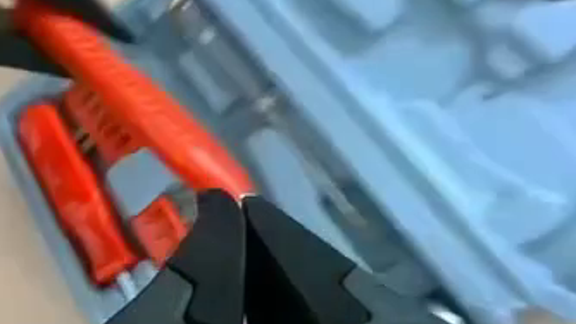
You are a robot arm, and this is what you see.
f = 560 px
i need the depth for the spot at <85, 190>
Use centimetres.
22.6 centimetres.
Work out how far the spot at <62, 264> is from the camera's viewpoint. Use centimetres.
24.0 centimetres.
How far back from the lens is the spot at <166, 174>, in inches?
8.9 inches.
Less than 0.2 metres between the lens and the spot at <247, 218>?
Yes.
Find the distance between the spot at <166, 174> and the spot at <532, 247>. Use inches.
5.4 inches.
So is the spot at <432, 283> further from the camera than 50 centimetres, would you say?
No.
